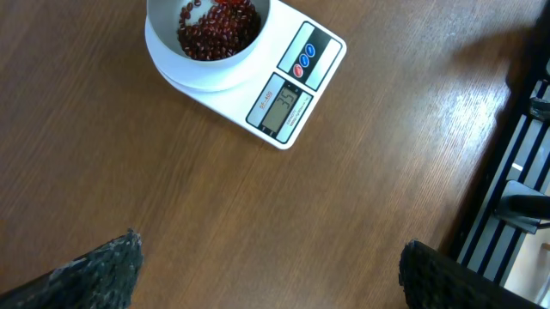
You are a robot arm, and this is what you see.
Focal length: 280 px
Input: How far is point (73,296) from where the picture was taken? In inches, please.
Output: 2.6 in.
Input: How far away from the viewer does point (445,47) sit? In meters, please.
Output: 0.353 m.
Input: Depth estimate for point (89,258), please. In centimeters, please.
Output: 7.4 cm.
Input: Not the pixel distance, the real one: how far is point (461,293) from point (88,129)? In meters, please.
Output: 0.399 m.
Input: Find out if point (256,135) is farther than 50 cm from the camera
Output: No.
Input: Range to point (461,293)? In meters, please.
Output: 0.068 m.
